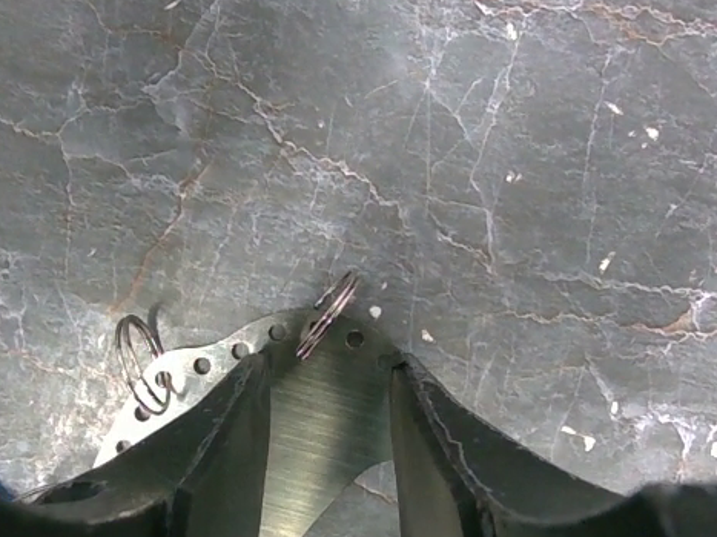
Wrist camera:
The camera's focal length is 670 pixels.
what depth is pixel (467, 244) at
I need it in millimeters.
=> 157
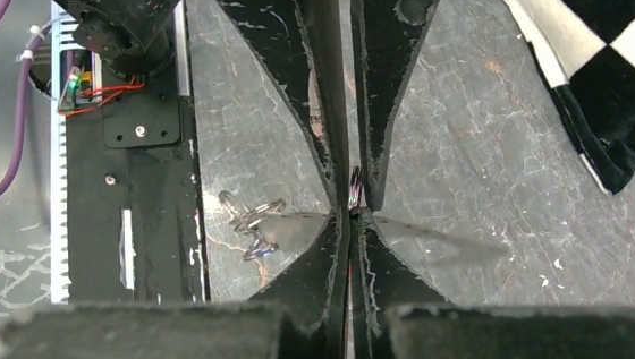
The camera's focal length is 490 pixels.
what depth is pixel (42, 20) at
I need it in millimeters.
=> 501
